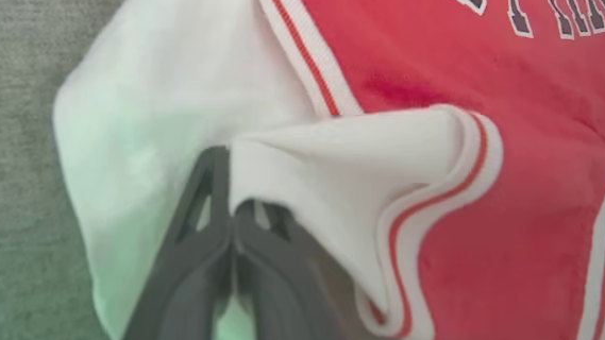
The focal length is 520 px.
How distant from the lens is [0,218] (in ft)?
0.318

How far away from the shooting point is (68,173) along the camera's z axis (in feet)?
0.331

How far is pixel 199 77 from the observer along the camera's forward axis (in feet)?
0.380

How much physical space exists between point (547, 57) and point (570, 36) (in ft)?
0.096

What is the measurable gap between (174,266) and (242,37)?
7.2 cm

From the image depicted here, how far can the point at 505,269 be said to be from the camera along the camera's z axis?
0.161 metres

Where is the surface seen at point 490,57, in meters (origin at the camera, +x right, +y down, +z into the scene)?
(0.068, -0.041, 0.195)

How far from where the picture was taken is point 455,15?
0.617ft

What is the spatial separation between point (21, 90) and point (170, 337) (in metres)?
0.067

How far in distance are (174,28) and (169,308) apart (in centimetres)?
6.8

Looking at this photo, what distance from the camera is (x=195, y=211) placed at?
8.4 cm

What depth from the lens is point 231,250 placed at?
77 millimetres

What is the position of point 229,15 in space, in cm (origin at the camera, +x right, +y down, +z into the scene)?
(-1.8, -3.8, 12.6)

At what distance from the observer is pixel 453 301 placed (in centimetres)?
14.6

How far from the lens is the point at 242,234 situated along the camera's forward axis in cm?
7.8

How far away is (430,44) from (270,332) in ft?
0.426

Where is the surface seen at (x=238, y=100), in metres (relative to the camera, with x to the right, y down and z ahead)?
(-0.015, -0.016, 0.121)
